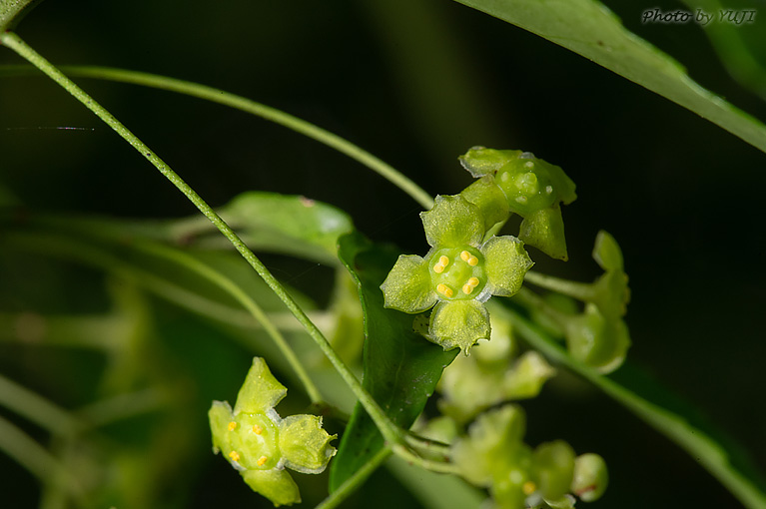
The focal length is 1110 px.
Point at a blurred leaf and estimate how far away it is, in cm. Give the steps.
Pixel: (383, 358)
Edges: (364, 464), (385, 247)
Apparent span = √((385 − 364)² + (464 − 247)²) = 218 px
Actual span ≈ 1.2 cm
Depth = focal length × actual span / apparent span = 1110 × 1.2 / 218 = 6.1 cm
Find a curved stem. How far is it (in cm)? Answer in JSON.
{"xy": [561, 285], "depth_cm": 6.6}
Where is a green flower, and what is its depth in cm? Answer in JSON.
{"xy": [456, 273], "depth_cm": 6.0}
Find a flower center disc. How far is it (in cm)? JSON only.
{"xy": [457, 272], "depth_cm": 6.0}
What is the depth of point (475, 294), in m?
0.06
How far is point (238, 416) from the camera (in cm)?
6.0
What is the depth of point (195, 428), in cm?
9.4
